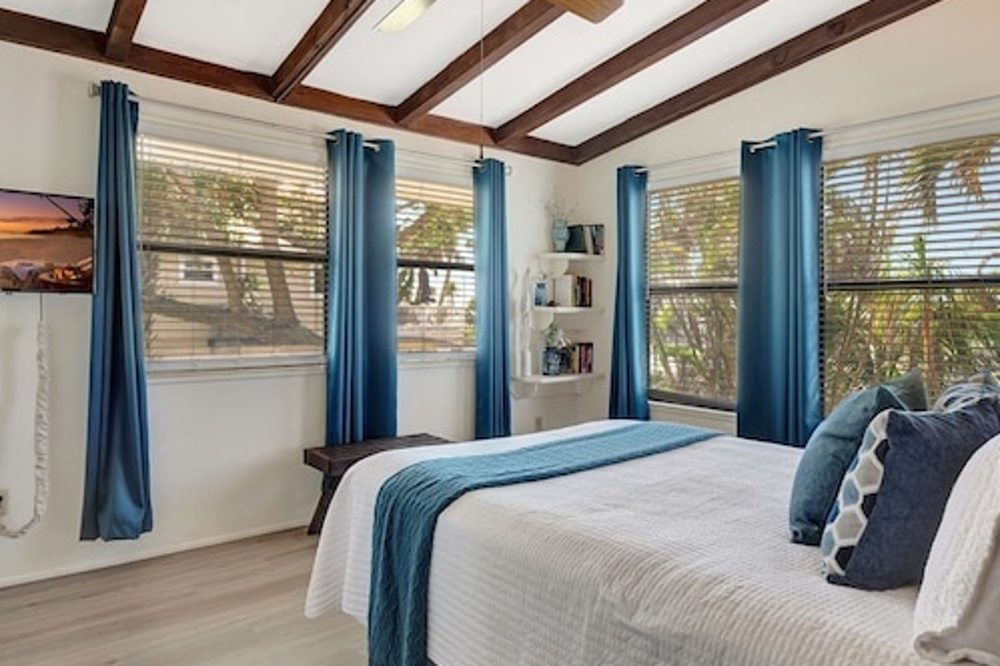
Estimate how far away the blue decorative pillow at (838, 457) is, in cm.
160.2
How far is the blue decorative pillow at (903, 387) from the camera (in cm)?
186.1
